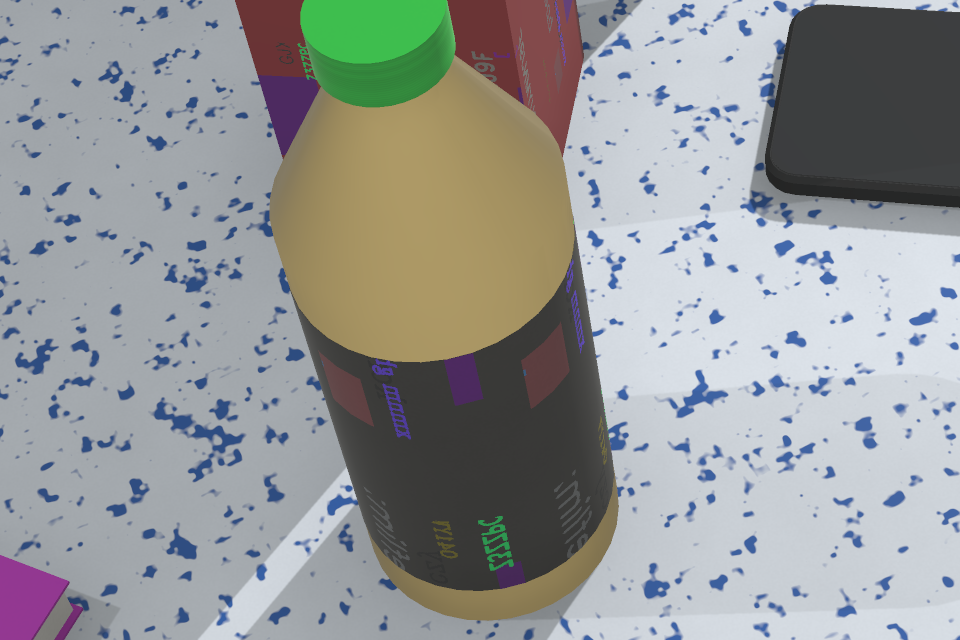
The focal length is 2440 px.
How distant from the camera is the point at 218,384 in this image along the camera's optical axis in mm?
679

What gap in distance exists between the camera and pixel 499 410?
55.2 centimetres

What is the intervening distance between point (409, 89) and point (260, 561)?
0.628ft

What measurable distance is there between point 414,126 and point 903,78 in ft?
0.801

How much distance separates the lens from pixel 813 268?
67.5 cm

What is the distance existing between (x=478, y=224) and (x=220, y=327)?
0.194 meters

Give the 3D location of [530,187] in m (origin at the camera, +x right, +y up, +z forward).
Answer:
(0.011, 0.028, 0.521)

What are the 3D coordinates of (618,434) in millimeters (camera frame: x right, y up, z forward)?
(37, -31, 651)

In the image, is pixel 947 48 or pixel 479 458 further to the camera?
pixel 947 48

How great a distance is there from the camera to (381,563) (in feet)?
2.072

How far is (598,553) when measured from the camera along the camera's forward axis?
62.4 centimetres

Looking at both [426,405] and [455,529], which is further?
[455,529]

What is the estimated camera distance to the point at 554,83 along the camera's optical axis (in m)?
0.691

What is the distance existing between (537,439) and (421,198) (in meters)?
0.084

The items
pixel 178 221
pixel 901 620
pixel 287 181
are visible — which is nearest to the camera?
pixel 287 181

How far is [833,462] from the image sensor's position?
0.636 metres

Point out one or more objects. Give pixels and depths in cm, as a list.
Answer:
- bottle [445, 314]: 52.0 cm

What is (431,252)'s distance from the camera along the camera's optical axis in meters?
0.512
